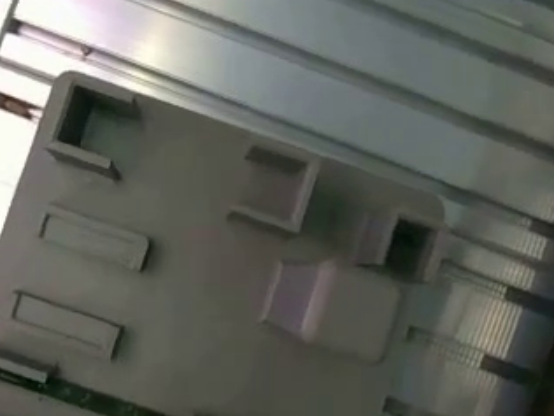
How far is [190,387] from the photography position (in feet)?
1.156

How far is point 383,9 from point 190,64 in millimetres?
110

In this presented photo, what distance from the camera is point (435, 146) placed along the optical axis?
1.277 ft

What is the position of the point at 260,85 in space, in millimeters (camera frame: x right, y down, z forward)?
(-10, -66, 377)

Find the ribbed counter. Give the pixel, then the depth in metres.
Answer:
[333, 16], 0.386 metres

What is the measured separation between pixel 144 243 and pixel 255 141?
0.075 meters

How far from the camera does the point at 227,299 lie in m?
0.358

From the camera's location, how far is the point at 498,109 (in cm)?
39.6

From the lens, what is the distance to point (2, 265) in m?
0.342

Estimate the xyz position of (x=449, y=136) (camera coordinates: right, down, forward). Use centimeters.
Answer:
(9.2, -3.8, 39.1)

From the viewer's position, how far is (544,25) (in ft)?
1.321

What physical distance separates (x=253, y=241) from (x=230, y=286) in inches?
1.04

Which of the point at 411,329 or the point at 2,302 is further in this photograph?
the point at 411,329

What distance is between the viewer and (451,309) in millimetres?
385

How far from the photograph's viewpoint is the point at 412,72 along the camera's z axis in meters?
0.390

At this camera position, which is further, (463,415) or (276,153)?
(463,415)

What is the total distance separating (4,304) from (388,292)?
0.656 feet

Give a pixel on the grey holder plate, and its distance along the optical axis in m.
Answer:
(177,244), 0.356 m

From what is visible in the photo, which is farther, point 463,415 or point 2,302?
point 463,415
